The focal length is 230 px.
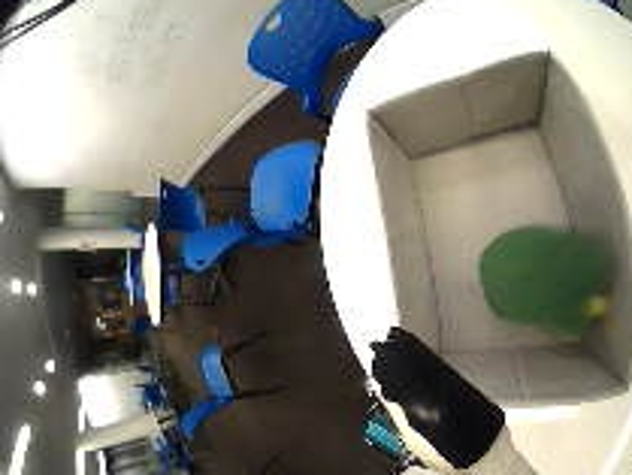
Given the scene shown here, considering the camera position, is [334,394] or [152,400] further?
[152,400]

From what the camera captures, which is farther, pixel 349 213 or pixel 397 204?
pixel 349 213

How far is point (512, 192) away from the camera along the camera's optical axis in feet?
0.82

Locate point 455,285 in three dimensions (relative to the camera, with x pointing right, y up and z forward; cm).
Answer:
(20.4, -6.6, 29.2)

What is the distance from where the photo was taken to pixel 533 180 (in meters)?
0.23

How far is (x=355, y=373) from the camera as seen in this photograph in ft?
4.13

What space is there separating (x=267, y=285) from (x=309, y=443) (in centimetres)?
141.2

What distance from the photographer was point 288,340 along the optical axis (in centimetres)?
165.5

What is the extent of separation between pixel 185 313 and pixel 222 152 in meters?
2.45

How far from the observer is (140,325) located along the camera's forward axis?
2847mm

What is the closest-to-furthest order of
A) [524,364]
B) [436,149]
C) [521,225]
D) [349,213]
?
[524,364], [521,225], [436,149], [349,213]

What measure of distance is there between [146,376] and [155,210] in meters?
4.57

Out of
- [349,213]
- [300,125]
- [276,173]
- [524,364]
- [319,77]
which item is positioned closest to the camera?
[524,364]

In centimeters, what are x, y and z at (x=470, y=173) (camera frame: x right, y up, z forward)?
(22.6, 10.3, 29.4)

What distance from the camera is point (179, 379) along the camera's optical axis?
3607mm

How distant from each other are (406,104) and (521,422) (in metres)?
0.47

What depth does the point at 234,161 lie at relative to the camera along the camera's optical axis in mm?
2484

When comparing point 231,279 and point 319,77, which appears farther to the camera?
point 231,279

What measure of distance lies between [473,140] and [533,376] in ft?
1.07

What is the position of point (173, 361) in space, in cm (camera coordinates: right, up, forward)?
(-302.6, -243.3, 382.8)

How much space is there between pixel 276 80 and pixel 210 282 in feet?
7.78

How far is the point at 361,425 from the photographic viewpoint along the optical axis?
116.8 centimetres

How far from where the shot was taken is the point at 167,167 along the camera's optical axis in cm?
305.8
